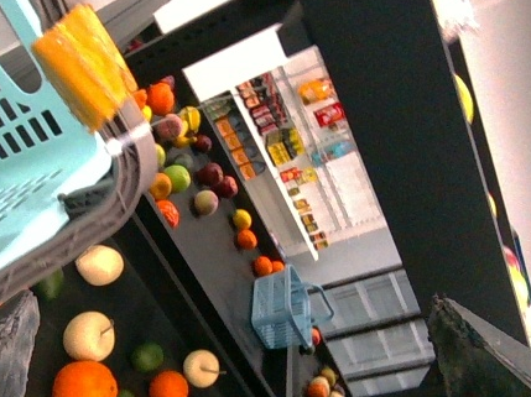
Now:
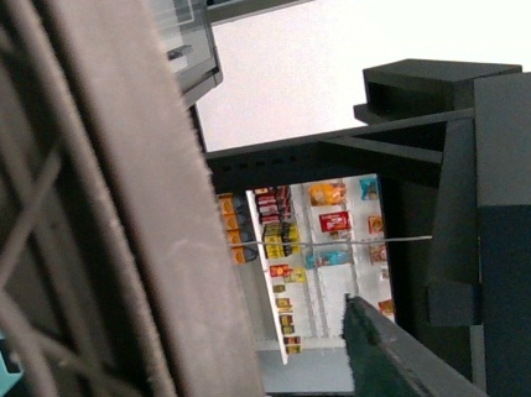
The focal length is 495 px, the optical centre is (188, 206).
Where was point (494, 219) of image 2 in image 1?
out of view
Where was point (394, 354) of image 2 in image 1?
on the gripper
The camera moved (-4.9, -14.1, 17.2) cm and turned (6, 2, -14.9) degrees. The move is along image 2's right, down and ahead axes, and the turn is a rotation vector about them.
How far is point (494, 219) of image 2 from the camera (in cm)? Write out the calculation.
In image 1: out of view, so can't triangulate
Depth: about 27.1 cm
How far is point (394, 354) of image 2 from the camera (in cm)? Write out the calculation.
In image 1: it moves with the camera, so can't triangulate
Depth: about 8.0 cm
